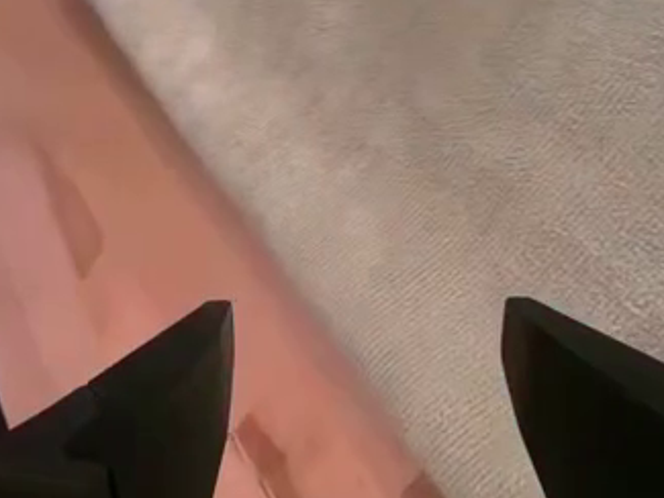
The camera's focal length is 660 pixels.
How far away does the mint towel near (607, 131) sit from the point where this was shot?
(a) 185 mm
(b) 325 mm
Answer: a
What is the depth value of the spot at pixel (70, 150)?
(a) 360 mm
(b) 573 mm
Answer: a
Which is closest to the camera between the spot at pixel (360, 82) and the spot at pixel (123, 23)?
(a) the spot at pixel (360, 82)
(b) the spot at pixel (123, 23)
Answer: a
Please report the distance between the lens and the spot at pixel (544, 294).
(a) 22 mm
(b) 192 mm
(c) 46 mm
(d) 94 mm
Answer: b
Find the distance between the spot at pixel (70, 150) and the mint towel near (607, 131).
(a) 283 mm
(b) 578 mm
Answer: a
Please determine how far apart the spot at pixel (544, 294) and the spot at pixel (560, 201) are.
(a) 27 mm
(b) 15 mm
Answer: a
Say which is nearer to the lens: the spot at pixel (325, 50) or the spot at pixel (560, 201).
(a) the spot at pixel (560, 201)
(b) the spot at pixel (325, 50)
Answer: a
camera to the spot at pixel (452, 258) distance pls
(a) 210 mm
(b) 367 mm
(c) 121 mm
Answer: a
